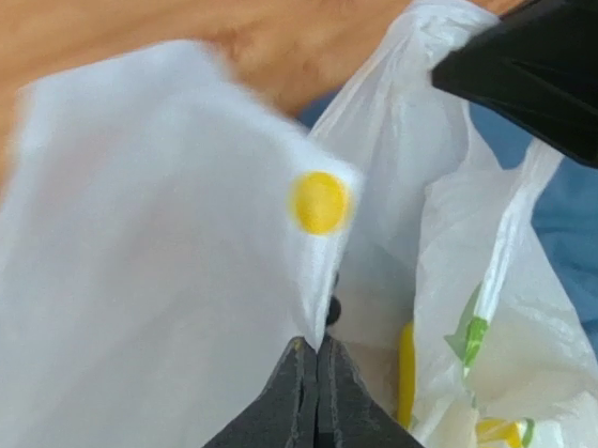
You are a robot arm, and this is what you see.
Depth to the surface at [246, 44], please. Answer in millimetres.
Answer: 425 millimetres
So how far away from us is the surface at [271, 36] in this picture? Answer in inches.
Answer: 17.1 inches
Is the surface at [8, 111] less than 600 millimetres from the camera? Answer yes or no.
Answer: yes
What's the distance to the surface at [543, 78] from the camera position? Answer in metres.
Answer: 0.256 metres
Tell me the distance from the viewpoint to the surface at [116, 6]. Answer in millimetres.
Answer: 391 millimetres
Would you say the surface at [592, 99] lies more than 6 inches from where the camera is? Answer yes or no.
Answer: yes
